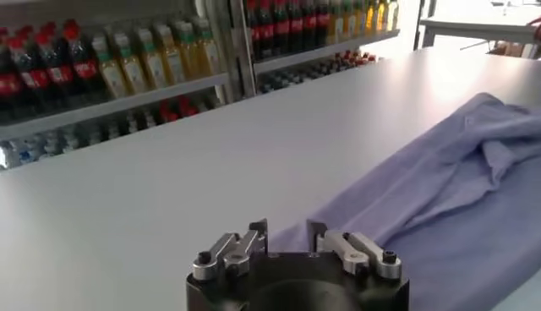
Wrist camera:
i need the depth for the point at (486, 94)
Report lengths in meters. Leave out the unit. 0.476
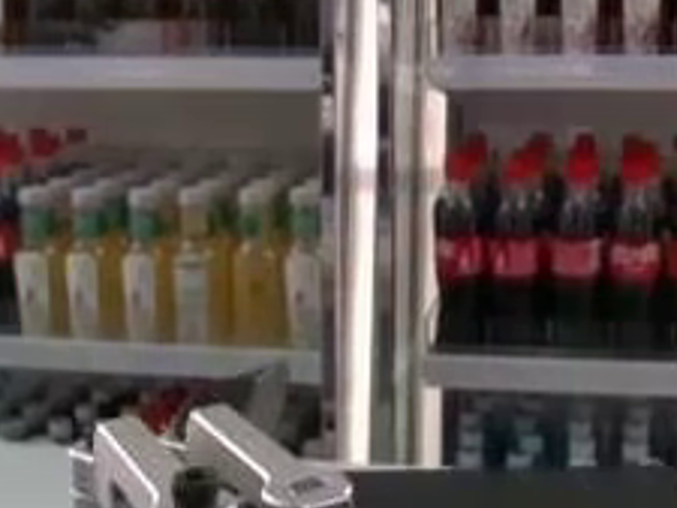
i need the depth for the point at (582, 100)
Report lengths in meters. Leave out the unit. 1.429
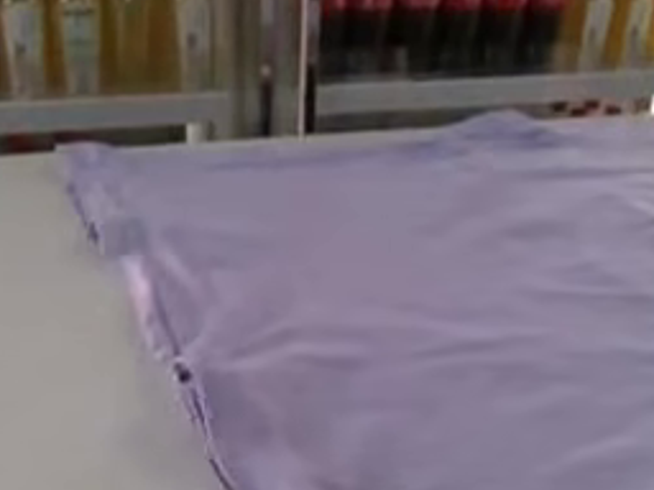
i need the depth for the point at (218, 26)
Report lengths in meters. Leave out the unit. 1.094
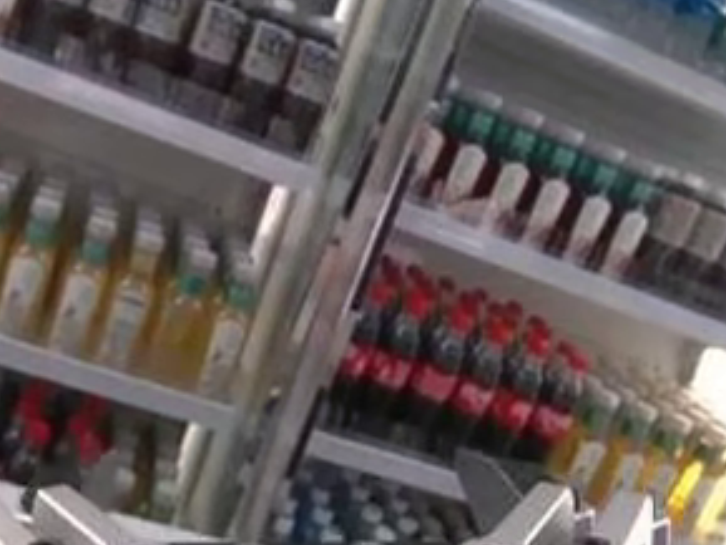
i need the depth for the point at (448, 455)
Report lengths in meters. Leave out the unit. 1.305
